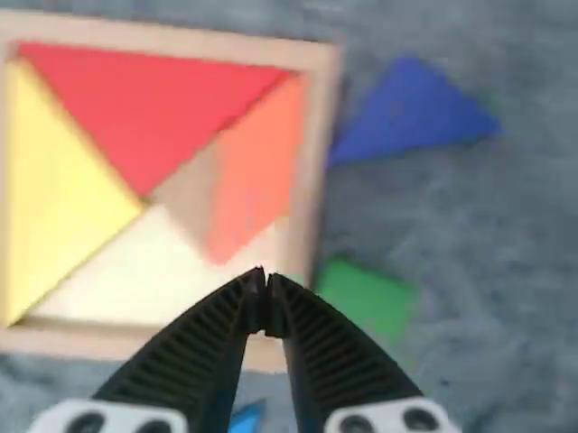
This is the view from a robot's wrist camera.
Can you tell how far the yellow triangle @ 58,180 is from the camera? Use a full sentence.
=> The camera sees the yellow triangle @ 58,180 at a depth of 15.7 centimeters.
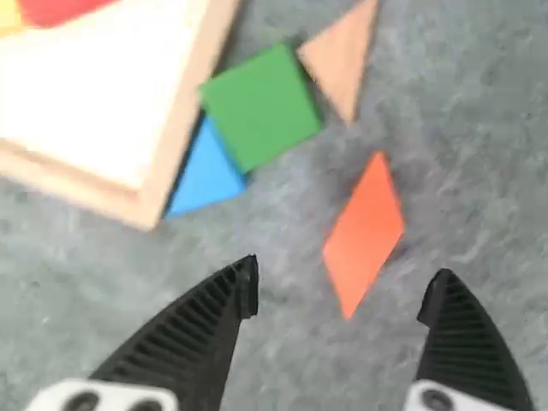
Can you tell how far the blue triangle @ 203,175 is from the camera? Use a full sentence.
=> The camera sees the blue triangle @ 203,175 at a depth of 15.2 centimeters.
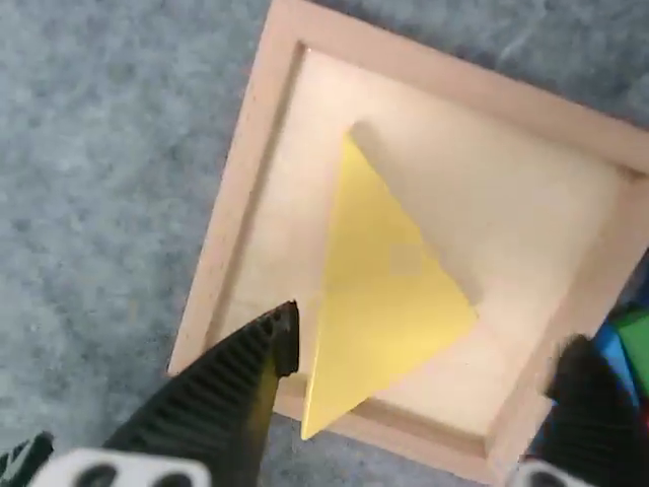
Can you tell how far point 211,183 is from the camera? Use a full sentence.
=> The camera sees point 211,183 at a depth of 15.3 centimeters.
